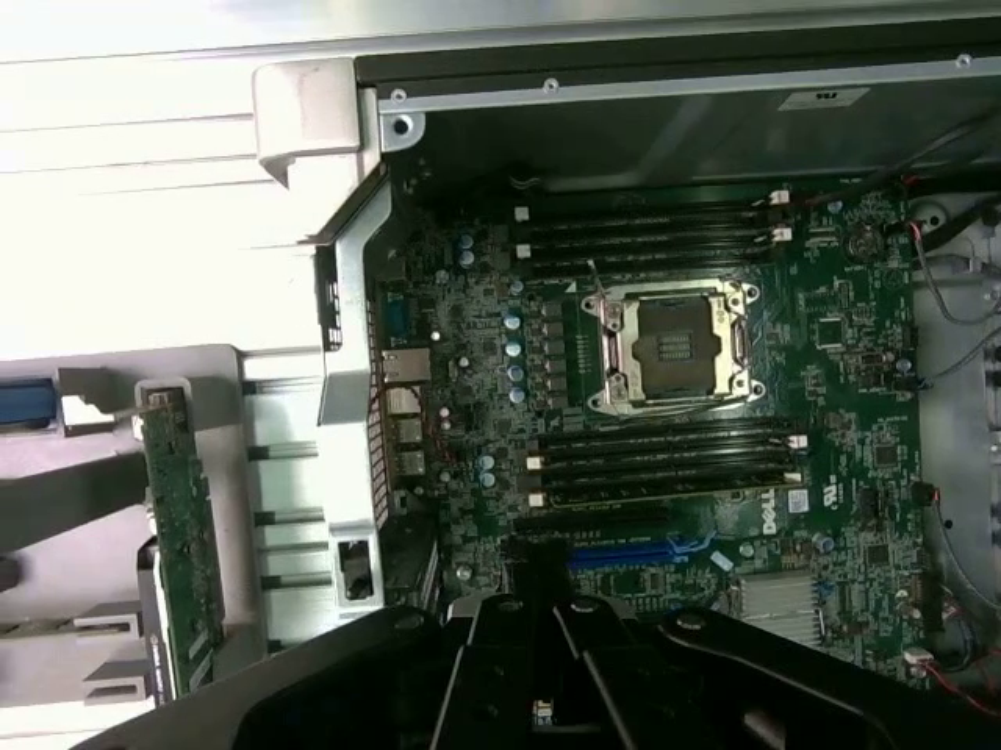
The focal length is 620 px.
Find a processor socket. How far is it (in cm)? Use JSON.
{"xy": [676, 352], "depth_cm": 35.0}
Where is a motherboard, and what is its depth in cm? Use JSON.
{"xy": [662, 382], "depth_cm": 35.0}
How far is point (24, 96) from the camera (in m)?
0.362
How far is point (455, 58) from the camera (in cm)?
19.8
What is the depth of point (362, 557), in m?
0.205
